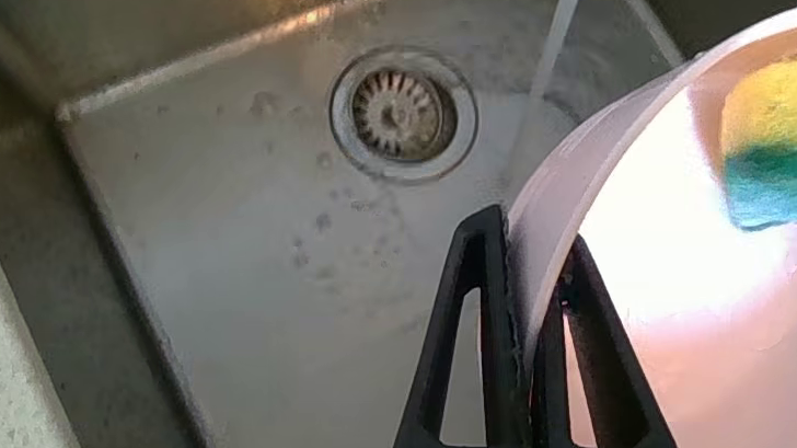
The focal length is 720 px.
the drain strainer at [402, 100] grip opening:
0.109m
